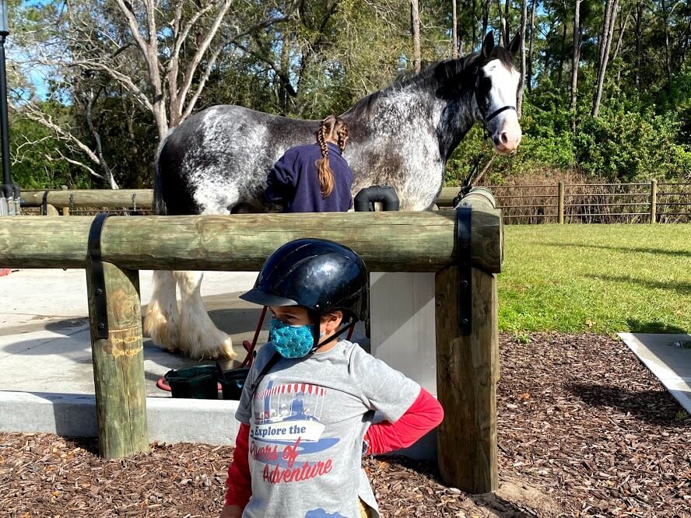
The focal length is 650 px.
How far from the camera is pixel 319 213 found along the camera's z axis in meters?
2.92

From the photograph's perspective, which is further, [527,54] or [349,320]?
[527,54]

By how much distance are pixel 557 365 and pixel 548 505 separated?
7.29 ft

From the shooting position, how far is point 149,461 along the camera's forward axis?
10.3 ft

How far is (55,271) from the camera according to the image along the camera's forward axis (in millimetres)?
10391

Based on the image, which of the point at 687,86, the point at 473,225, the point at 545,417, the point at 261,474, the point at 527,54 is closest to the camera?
the point at 261,474

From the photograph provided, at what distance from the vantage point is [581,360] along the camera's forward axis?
16.3ft

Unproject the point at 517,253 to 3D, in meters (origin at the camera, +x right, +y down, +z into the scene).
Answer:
(3.06, -0.09, 11.62)

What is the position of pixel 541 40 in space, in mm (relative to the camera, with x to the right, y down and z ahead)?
(12801, -14271, 42438)

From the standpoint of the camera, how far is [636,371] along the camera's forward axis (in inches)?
183

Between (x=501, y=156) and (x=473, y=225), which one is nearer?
(x=473, y=225)

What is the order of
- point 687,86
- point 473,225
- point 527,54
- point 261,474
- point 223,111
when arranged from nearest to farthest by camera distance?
1. point 261,474
2. point 473,225
3. point 223,111
4. point 687,86
5. point 527,54

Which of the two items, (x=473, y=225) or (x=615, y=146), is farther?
(x=615, y=146)

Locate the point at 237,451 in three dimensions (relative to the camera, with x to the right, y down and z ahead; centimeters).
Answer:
(-30, 54, 182)

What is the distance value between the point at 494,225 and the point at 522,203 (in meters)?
17.4

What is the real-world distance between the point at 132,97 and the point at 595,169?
1819 centimetres

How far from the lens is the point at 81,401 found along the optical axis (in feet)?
11.3

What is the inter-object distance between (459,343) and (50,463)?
205cm

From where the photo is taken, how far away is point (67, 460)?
10.5 feet

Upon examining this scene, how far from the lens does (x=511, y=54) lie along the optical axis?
16.4 feet

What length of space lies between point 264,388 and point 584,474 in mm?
1958

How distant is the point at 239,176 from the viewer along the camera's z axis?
472 cm

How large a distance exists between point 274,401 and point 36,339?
189 inches
